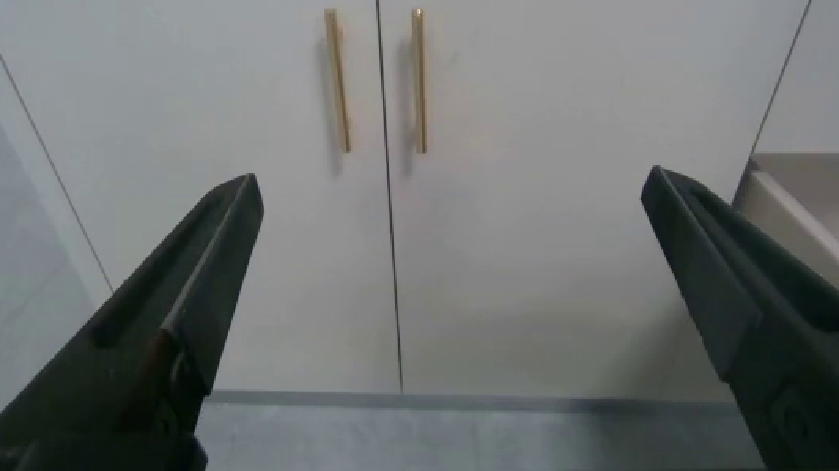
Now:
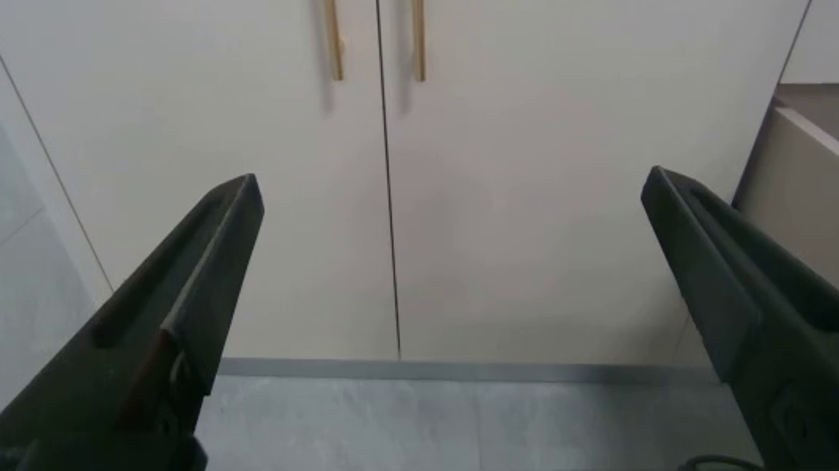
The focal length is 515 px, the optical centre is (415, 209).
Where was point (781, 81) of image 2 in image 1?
[755, 150]
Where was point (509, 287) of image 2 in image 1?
[505, 328]
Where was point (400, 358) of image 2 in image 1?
[402, 389]
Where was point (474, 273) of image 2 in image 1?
[472, 316]
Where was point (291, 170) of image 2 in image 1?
[302, 226]
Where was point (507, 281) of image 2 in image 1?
[503, 323]
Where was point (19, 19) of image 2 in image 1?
[52, 95]
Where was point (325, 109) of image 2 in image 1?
[333, 173]
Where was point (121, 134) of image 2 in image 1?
[143, 194]
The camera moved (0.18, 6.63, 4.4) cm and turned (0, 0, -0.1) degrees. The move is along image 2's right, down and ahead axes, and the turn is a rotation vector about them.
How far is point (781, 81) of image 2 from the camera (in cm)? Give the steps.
In image 1: (755, 150)
Lens distortion: small
Corrected for the turn = (755, 150) rotated by (0, 0, 0.1) degrees = (755, 151)
Disparity in y = 151 - 81 = 70 px
Pixels from centre = 151 - 209 = -58 px
Depth = (focal length * move down - pixels from centre * move ahead) / disparity = (515 * 6.63 - (-58) * 4.4) / 70 = (3414.45 - (-255.2)) / 70 = 3669.65 / 70 = 52.4 cm
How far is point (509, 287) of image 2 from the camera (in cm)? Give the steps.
In image 1: (505, 328)
Lens distortion: small
Corrected for the turn = (505, 328) rotated by (0, 0, 0.1) degrees = (505, 328)
Disparity in y = 328 - 287 = 41 px
Pixels from centre = 328 - 209 = 119 px
Depth = (focal length * move down - pixels from centre * move ahead) / disparity = (515 * 6.63 - 119 * 4.4) / 41 = (3414.45 - 523.6) / 41 = 2890.85 / 41 = 70.5 cm
